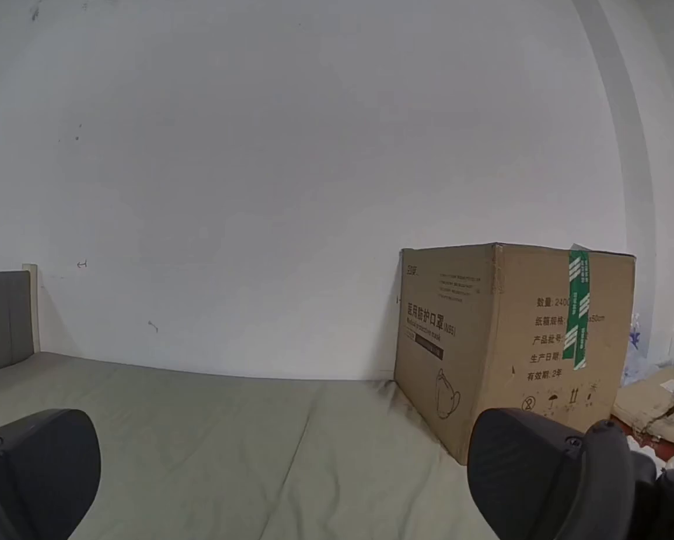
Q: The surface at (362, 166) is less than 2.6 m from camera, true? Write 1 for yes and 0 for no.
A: 1
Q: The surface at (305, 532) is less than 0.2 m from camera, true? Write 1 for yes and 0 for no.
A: 0
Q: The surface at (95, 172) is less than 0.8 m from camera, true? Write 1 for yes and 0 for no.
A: 0
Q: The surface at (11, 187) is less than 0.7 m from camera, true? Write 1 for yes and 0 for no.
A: 0
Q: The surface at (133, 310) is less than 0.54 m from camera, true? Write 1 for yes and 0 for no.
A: 0
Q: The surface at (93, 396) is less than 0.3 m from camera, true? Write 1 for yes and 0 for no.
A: 0
